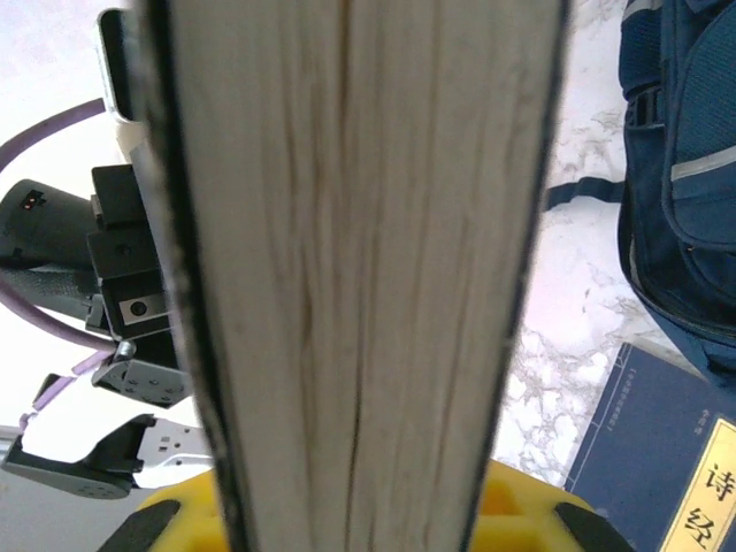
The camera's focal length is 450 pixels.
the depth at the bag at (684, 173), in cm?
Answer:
25.9 cm.
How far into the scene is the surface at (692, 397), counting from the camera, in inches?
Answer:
10.9 in.
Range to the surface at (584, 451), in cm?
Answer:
34.9 cm.
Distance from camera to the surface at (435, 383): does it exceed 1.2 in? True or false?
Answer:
True.
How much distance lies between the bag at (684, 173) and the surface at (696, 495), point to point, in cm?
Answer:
18.7 cm.
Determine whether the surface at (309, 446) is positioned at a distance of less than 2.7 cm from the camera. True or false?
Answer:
False.
